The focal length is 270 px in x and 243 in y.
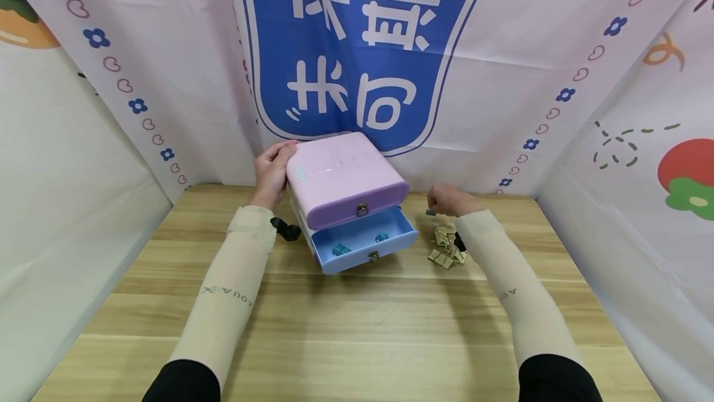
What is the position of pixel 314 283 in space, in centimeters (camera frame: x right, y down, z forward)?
(-10.7, 19.2, 56.8)

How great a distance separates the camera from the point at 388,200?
1.639ft

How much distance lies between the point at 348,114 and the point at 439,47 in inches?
9.11

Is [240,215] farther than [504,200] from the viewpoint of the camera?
No

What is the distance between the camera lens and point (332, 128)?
633 millimetres

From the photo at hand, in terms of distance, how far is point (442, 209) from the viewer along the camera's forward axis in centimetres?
57.6

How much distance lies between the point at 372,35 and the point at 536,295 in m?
0.53

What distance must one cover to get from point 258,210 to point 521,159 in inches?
26.33

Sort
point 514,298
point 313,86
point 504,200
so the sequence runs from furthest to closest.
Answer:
point 504,200, point 313,86, point 514,298

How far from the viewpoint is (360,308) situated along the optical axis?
0.54 meters

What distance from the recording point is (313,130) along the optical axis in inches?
24.67

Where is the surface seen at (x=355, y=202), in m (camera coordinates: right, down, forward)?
(-0.017, 0.002, 0.470)

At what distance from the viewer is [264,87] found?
20.93 inches

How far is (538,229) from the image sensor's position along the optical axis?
2.347 feet

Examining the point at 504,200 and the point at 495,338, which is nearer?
the point at 495,338

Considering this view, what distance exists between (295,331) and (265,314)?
7.0 centimetres

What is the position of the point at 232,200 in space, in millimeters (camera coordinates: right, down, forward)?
(-360, -3, 726)

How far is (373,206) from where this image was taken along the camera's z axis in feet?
1.62

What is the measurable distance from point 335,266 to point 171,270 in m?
0.37

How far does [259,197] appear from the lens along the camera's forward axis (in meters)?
0.47

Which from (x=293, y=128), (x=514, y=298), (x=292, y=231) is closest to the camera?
(x=514, y=298)

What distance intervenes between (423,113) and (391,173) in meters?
0.20

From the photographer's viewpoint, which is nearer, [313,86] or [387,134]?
[313,86]
